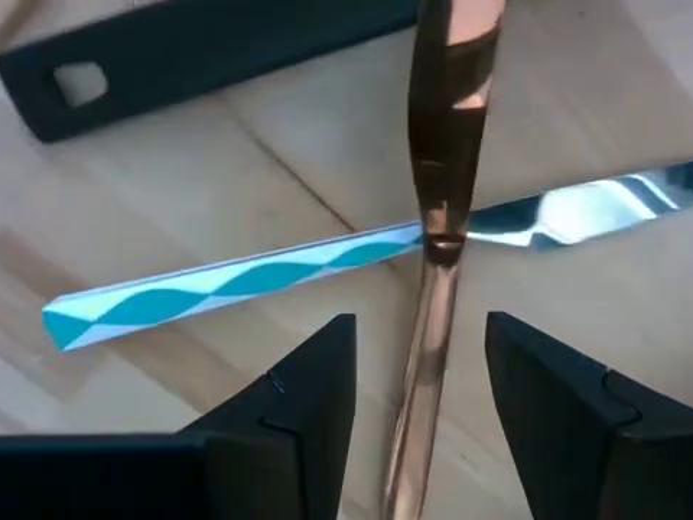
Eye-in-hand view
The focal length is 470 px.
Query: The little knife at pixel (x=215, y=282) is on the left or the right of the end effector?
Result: Left
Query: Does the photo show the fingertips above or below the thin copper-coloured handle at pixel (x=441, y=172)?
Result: Below
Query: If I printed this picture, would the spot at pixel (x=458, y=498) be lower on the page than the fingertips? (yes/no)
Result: Yes
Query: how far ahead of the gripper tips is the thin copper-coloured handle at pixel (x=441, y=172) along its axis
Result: 1.7 centimetres
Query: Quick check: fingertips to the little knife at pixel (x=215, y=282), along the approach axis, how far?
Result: 2.5 centimetres
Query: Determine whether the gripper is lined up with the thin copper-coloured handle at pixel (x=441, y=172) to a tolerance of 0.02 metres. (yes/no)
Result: No
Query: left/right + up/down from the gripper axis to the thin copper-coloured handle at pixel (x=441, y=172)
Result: 0.3 centimetres right and 3.5 centimetres up
